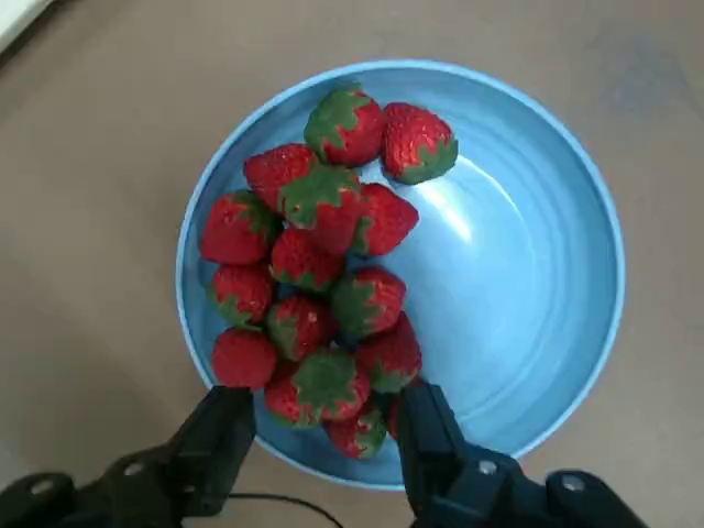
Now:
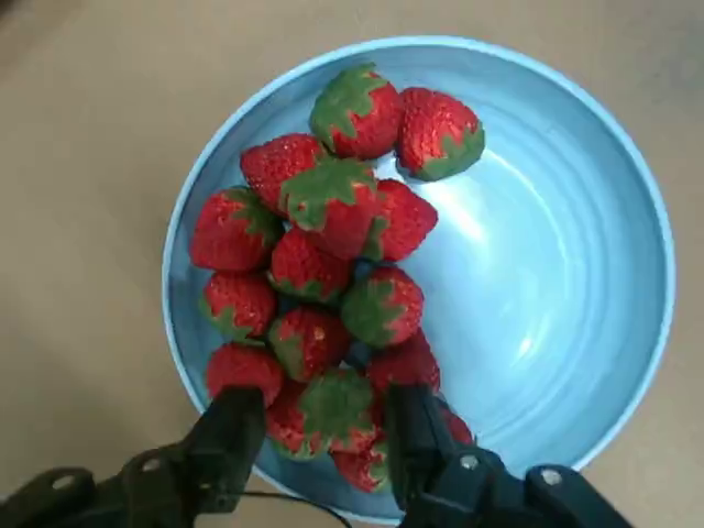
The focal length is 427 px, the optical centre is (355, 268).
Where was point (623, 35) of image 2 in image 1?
[584, 56]
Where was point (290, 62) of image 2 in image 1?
[289, 78]
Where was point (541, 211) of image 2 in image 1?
[512, 212]
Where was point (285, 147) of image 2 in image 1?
[283, 156]
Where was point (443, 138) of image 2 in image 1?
[420, 148]
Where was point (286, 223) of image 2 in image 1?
[284, 222]
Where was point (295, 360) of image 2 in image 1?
[290, 342]
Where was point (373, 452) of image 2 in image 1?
[360, 423]
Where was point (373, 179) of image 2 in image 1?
[358, 185]
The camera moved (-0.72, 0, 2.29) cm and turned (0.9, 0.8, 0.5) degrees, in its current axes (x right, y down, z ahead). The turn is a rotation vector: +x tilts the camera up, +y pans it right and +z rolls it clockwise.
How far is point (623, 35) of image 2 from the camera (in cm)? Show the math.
Match in image 1: (584, 56)
Lens distortion: small
With the camera's turn undone = (584, 56) rotated by (-0.9, -0.8, -0.5) degrees = (573, 64)
Disparity in x = 573 − 623 = -50 px
Pixels from centre = 573 − 355 = 218 px
Depth = (focal length × move right − pixels from centre × move ahead) ÷ disparity = (427 × (-0.72) − 218 × 2.29) ÷ (-50) = (-307.44 − 499.22) ÷ (-50) = -806.66 ÷ (-50) = 16.1 cm
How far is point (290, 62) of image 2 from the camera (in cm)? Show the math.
Match in image 1: (289, 78)
Lens distortion: small
With the camera's turn undone = (289, 78) rotated by (-0.9, -0.8, -0.5) degrees = (282, 86)
Disparity in y = 86 − 62 = 24 px
Pixels from centre = 86 − 268 = -182 px
Depth = (focal length × move down − pixels from centre × move ahead) ÷ disparity = (427 × 0 − (-182) × 2.29) ÷ 24 = (0 − (-416.78)) ÷ 24 = 416.78 ÷ 24 = 17.4 cm
